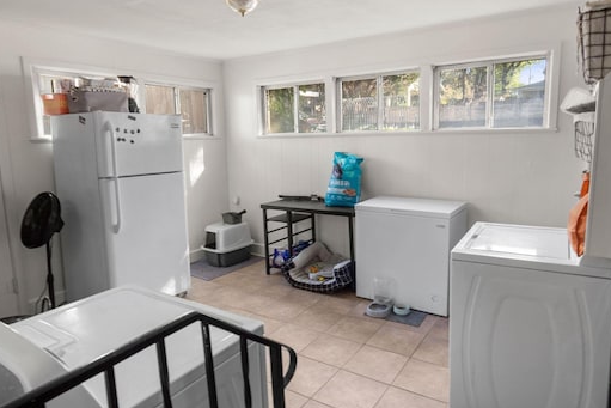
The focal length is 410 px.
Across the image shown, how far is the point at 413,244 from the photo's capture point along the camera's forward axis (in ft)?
10.3

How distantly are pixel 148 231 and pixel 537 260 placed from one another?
2753 millimetres

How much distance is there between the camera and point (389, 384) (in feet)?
7.65

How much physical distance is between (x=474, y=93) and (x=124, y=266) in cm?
313

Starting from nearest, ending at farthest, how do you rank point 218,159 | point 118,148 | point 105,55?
point 118,148 → point 105,55 → point 218,159

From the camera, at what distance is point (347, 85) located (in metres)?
4.02

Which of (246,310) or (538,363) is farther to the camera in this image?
(246,310)

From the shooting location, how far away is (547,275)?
164cm

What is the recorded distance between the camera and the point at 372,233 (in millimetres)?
3321

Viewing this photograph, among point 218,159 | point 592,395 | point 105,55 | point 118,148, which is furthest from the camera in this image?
point 218,159

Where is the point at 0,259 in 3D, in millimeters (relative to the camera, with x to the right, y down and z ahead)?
(-2273, 409, 3122)

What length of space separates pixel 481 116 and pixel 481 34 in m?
0.65

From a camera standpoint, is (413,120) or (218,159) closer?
(413,120)

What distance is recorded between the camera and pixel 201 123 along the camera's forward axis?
15.5 ft

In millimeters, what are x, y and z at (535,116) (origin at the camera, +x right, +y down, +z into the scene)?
(1800, -684, 3124)

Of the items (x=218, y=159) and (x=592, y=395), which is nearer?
(x=592, y=395)

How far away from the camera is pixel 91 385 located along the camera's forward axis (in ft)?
3.53

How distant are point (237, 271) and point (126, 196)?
5.16 feet

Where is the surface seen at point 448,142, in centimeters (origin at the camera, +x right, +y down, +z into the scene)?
(122, -52, 342)

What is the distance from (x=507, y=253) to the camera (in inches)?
70.9

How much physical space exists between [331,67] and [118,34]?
189cm

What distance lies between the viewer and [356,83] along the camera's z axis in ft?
13.0

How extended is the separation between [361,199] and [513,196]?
4.34 feet
